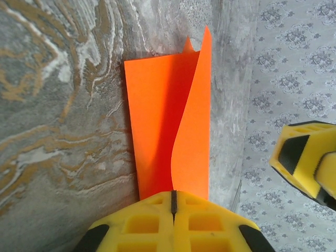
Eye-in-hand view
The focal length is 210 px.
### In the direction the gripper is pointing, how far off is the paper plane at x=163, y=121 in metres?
0.015 meters.

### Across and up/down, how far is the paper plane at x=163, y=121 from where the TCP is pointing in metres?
Left 0.005 meters, up 0.034 meters.

